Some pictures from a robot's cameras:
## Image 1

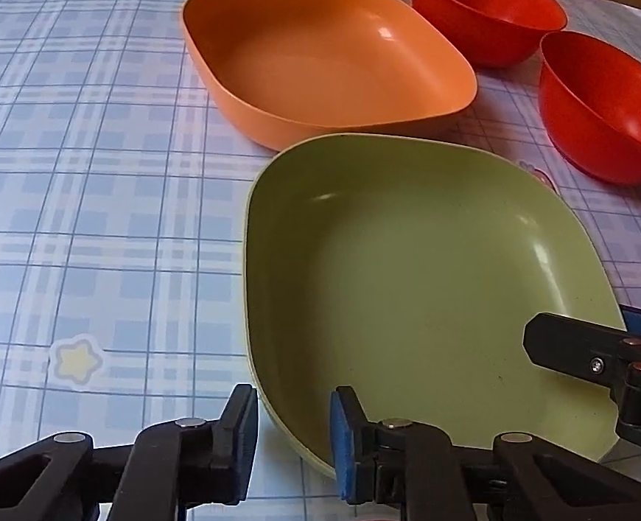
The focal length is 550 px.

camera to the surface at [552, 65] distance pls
Looking through the camera, the surface at [552, 65] is about 30.4 cm away.
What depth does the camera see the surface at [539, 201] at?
The surface at [539, 201] lies at roughly 23.0 cm from the camera.
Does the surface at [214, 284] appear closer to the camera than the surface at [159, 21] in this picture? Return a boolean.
True
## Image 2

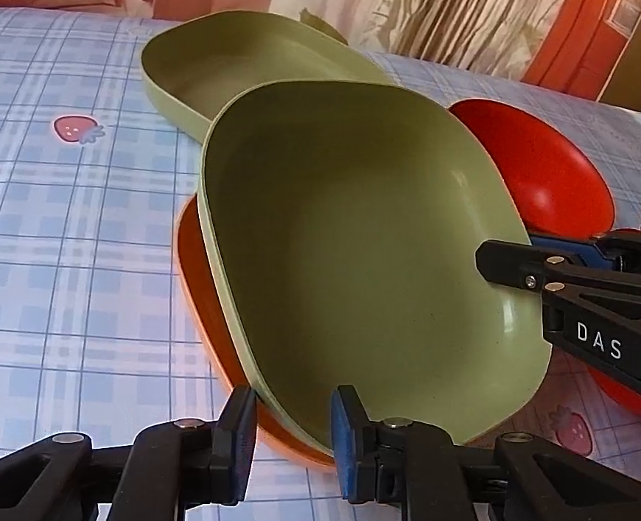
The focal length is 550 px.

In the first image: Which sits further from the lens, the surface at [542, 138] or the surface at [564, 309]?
For the surface at [564, 309] versus the surface at [542, 138], the deeper object is the surface at [542, 138].
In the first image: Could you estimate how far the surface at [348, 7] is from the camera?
Measured from the camera, the surface at [348, 7] is 32.0 cm away.
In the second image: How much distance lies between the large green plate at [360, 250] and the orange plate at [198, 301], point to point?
The Euclidean distance from the large green plate at [360, 250] to the orange plate at [198, 301] measures 6.4 cm.
